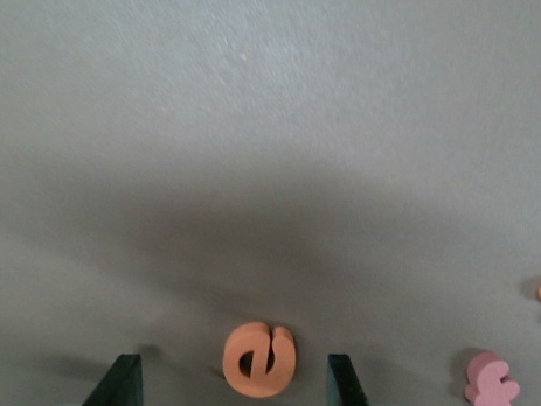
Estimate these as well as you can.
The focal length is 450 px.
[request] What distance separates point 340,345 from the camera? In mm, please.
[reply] 166 mm
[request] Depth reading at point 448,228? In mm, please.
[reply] 160 mm
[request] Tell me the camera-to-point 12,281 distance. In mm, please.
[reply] 157 mm
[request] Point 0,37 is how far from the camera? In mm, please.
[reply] 144 mm
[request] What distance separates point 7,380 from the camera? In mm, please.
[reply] 163 mm
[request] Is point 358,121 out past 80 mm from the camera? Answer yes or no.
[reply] yes
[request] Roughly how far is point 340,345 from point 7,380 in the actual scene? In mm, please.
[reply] 123 mm
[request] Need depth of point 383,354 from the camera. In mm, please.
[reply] 167 mm
